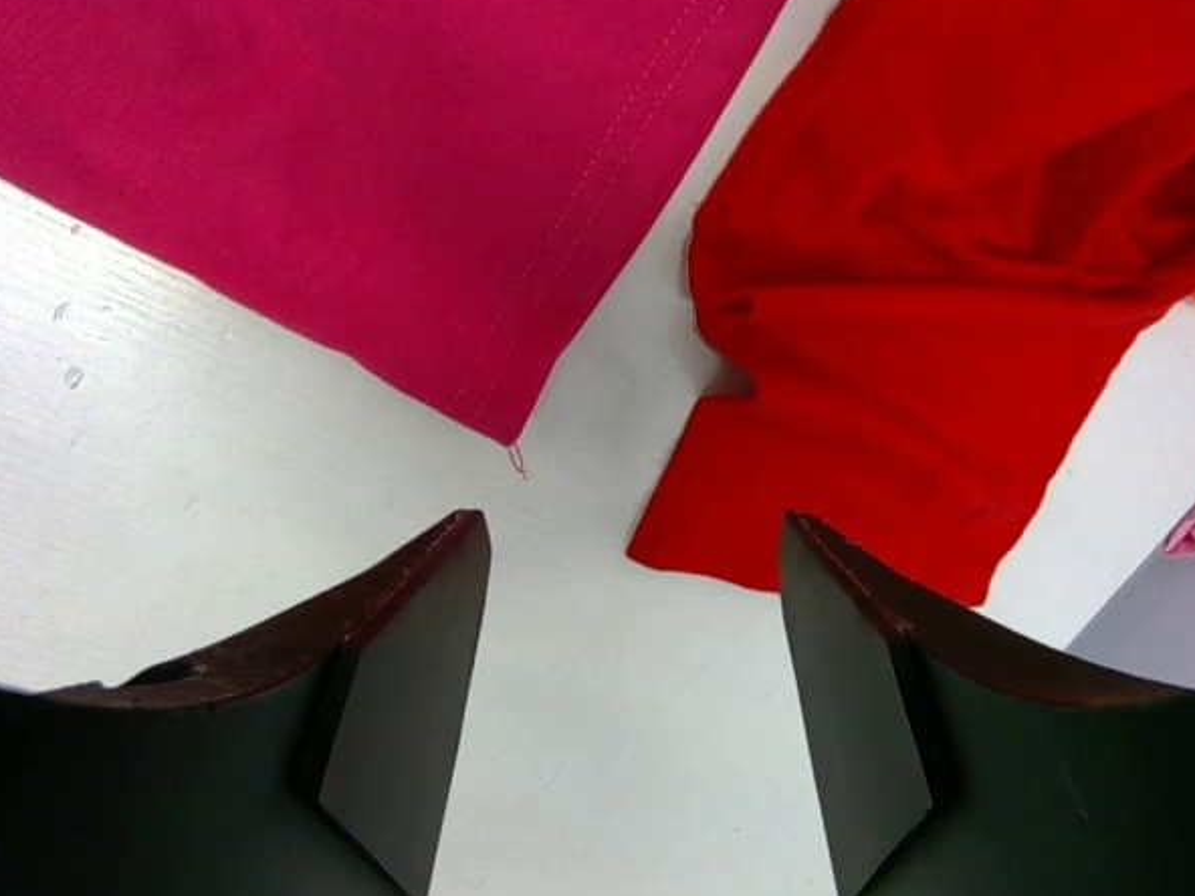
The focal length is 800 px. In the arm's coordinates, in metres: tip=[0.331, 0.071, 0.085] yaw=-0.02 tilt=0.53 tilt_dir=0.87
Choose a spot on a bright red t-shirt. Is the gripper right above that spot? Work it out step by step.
Bright red t-shirt: at (959, 281)
Spot straight below the gripper: (534, 378)
Error right in the picture ~ 0.129 m
Error up in the picture ~ 0.017 m
Picture right, in the arm's axes = (cos(yaw), sin(yaw)) = (cos(-0.02), sin(-0.02)) = (1.000, -0.020)
Picture up, in the arm's axes = (-sin(yaw), cos(yaw)) = (0.020, 1.000)
Move = error right * picture right + error up * picture up = 0.129 * (1.000, -0.020) + 0.017 * (0.020, 1.000) = (0.129, 0.014) m
Goal = tip + move = (0.331, 0.071) + (0.129, 0.014) = (0.460, 0.085) m
Length of the move = sqrt(0.129**2 + 0.014**2) = 0.130 m
Lined up (within 0.02 m)? 0.130 >= 0.02, so no
